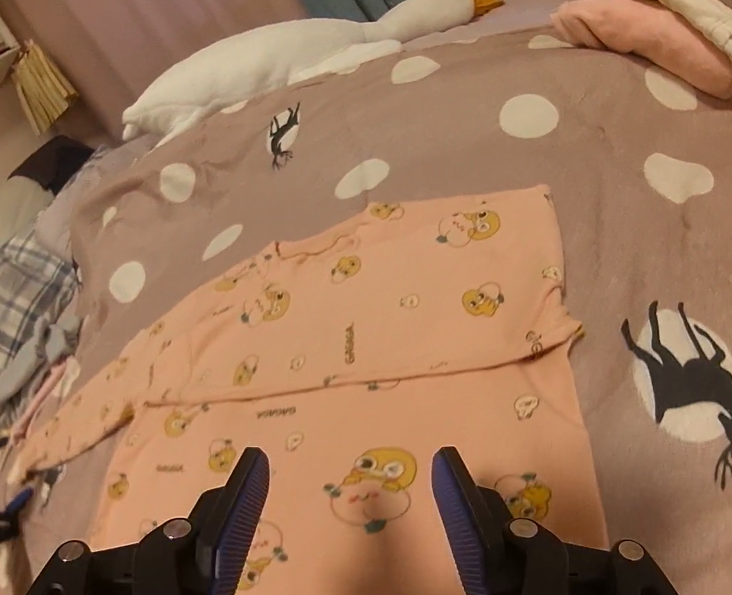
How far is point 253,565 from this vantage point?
0.518 feet

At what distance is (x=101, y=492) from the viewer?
0.821ft

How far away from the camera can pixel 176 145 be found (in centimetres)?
55.8

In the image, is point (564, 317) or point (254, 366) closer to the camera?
point (564, 317)

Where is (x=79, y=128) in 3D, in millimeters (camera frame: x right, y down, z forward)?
(-1277, -845, 1258)

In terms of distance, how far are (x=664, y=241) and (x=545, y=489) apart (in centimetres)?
17.4

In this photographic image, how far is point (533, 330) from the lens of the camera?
188mm

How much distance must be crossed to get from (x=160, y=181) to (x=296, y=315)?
1.416 ft

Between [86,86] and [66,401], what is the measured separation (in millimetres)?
1487

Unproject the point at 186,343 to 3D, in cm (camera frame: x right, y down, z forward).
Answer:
(-17.5, 4.1, 34.2)

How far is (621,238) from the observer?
20.5cm

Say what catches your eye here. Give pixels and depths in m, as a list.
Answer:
- peach shirt (356, 367): 0.229 m
- dotted bedspread (634, 232): 0.203 m

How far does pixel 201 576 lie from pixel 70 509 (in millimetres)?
362

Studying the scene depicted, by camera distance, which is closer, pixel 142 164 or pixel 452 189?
pixel 452 189

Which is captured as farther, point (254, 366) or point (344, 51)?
point (344, 51)

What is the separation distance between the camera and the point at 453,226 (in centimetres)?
28.1

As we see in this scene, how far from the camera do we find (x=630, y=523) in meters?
0.106

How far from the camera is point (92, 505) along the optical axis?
0.244m
